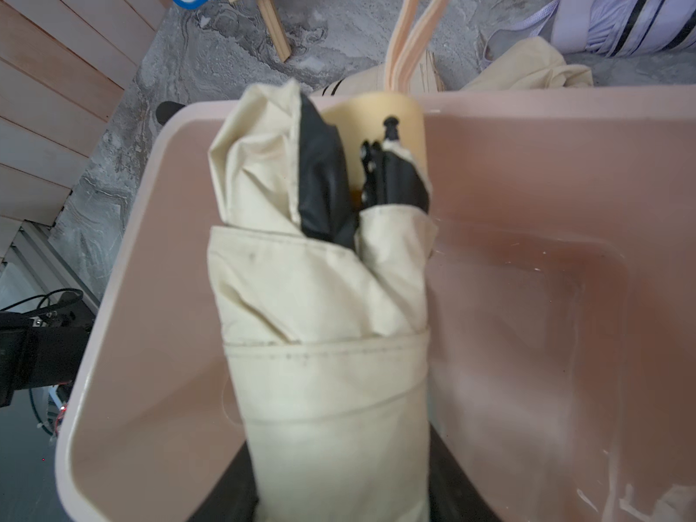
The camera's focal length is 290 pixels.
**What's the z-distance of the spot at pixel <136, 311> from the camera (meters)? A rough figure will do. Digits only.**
0.18

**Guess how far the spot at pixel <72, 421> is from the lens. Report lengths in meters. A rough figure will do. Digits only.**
0.16

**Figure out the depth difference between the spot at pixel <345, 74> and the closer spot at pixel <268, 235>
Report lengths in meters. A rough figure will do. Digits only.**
0.27

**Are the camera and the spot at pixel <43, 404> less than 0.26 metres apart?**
No

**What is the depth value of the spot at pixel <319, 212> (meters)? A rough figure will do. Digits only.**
0.06

